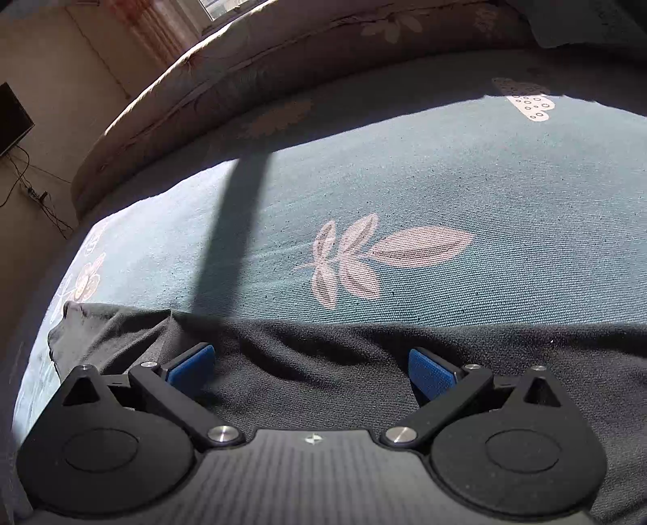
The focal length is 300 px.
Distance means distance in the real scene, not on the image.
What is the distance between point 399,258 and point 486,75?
0.333m

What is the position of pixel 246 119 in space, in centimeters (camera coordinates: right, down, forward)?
(-14.1, -32.8, 54.8)

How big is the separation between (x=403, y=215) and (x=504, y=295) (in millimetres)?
95

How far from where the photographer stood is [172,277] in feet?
0.981

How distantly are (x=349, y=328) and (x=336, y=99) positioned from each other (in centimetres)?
39.3

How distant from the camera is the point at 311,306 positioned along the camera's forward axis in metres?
0.197

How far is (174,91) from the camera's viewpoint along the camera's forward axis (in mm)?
583

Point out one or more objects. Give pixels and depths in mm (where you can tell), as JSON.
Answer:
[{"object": "wall-mounted screen", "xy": [12, 121]}, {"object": "dark cloth", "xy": [324, 364], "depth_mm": 167}]

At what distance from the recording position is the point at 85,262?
0.527 meters

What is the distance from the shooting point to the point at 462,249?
6.68 inches

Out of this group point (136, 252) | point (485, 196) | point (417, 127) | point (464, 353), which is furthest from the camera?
point (136, 252)

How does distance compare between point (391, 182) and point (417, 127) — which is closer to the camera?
point (391, 182)

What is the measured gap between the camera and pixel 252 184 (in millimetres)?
342

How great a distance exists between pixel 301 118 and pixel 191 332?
0.355 m

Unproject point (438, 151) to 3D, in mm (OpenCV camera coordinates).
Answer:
(109, -112, 233)

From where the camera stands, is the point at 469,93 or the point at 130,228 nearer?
the point at 469,93

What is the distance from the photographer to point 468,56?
35.4cm

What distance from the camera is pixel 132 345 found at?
25.2 cm
